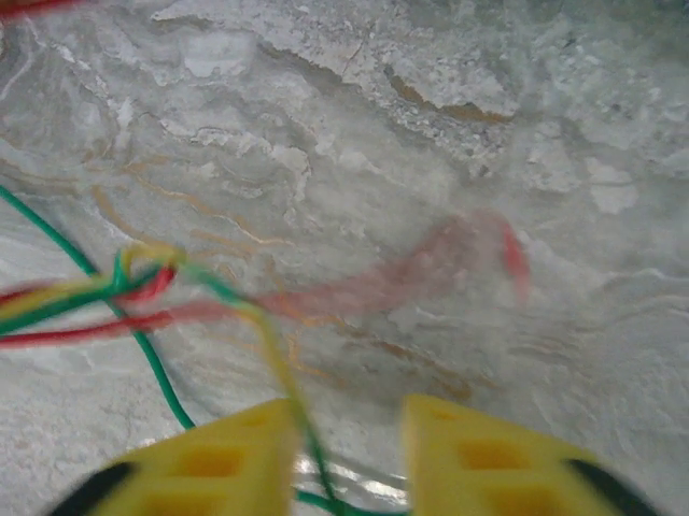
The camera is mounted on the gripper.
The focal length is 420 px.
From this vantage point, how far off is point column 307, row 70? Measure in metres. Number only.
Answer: 0.129
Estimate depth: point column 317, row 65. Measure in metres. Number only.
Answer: 0.129
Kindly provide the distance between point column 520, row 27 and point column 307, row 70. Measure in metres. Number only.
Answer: 0.063
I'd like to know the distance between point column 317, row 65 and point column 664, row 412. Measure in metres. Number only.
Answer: 0.140
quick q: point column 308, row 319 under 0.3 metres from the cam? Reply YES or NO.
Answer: YES
